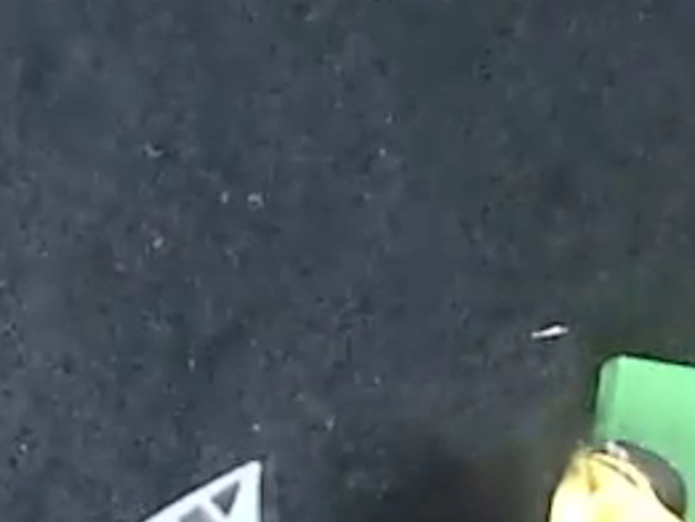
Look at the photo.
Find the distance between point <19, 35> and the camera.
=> 15.9 cm
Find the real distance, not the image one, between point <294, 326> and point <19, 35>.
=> 5.2 cm
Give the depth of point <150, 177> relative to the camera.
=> 15.6 cm
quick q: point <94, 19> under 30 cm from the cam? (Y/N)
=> Y
